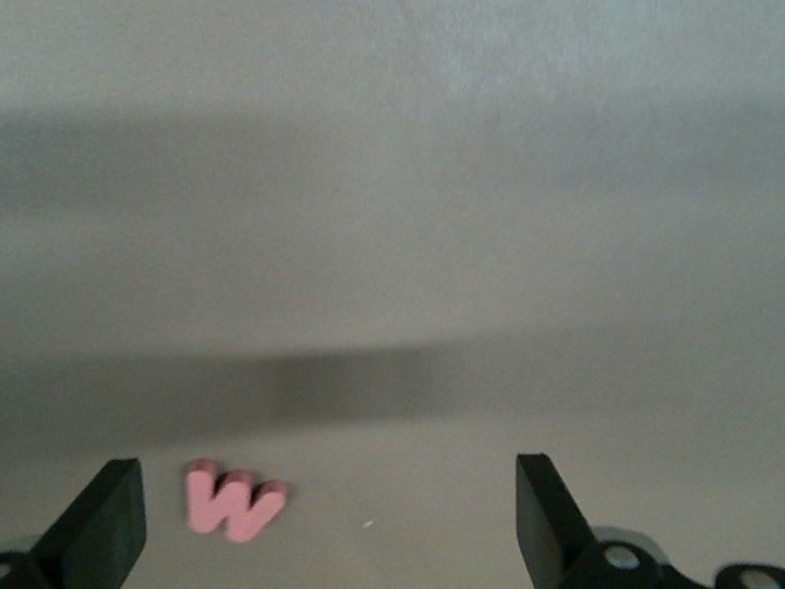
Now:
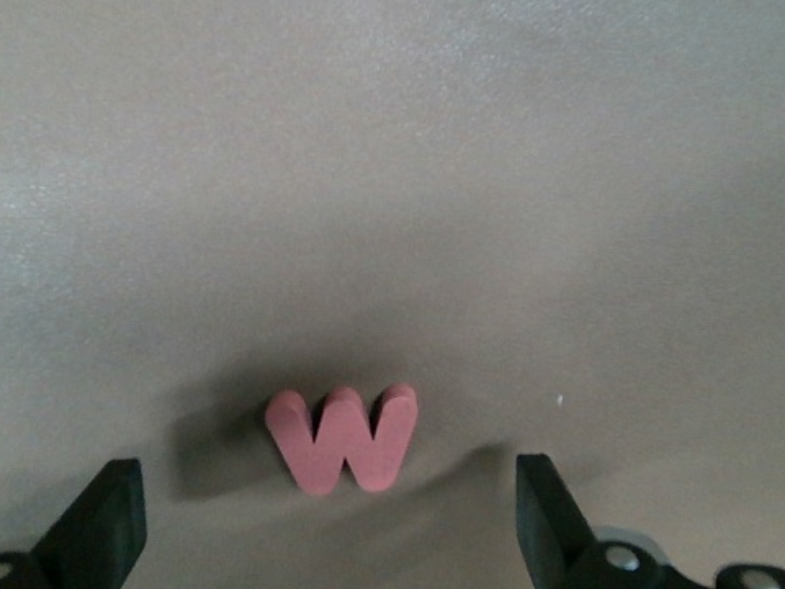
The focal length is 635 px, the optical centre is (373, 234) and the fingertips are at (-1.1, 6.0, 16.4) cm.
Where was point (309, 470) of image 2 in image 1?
[203, 516]
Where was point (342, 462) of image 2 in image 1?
[224, 518]
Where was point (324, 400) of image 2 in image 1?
[226, 475]
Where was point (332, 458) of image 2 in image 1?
[219, 514]
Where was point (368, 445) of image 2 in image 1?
[244, 514]
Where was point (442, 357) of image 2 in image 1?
[310, 475]
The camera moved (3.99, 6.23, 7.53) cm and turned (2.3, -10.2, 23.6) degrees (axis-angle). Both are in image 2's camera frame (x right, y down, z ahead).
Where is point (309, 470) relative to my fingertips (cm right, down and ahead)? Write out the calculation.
Match in image 1: (203, 516)
Lens distortion: small
With the camera's turn undone = (203, 516) rotated by (-2.3, 10.2, -23.6) degrees = (446, 564)
Shift in x = 446 − 309 = 137 px
Pixels from centre = 446 − 373 = 73 px
Depth = (focal length × move right − pixels from centre × move ahead) / shift = (635 × 3.99 − 73 × 7.53) / 137 = (2533.65 − 549.69) / 137 = 1983.96 / 137 = 14.5 cm
Right of the camera = (x − centre x) × depth / focal length = (309 − 373) × 14.5 / 635 = -1.5 cm
Down from the camera = (y − centre y) × depth / focal length = (470 − 234) × 14.5 / 635 = 5.4 cm
Offset = (right, down, depth) − fingertips = (-1.5, 5.4, 14.5) − (-1.1, 6.0, 16.4) = (-0.4, -0.6, -1.9) cm
Is that point where the fingertips would close? yes
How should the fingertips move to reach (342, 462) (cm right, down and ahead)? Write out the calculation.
Match in image 1: (224, 518)
Lens distortion: small
With the camera's turn undone = (224, 518) rotated by (-2.3, 10.2, -23.6) degrees = (466, 559)
Shift in x = 466 − 342 = 124 px
Pixels from centre = 466 − 373 = 93 px
Depth = (focal length × move right − pixels from centre × move ahead) / shift = (635 × 3.99 − 93 × 7.53) / 124 = (2533.65 − 700.29) / 124 = 1833.36 / 124 = 14.8 cm
Right of the camera = (x − centre x) × depth / focal length = (342 − 373) × 14.8 / 635 = -0.7 cm
Down from the camera = (y − centre y) × depth / focal length = (462 − 234) × 14.8 / 635 = 5.3 cm
Offset = (right, down, depth) − fingertips = (-0.7, 5.3, 14.8) − (-1.1, 6.0, 16.4) = (0.4, -0.7, -1.6) cm
Is that point where the fingertips would close? yes
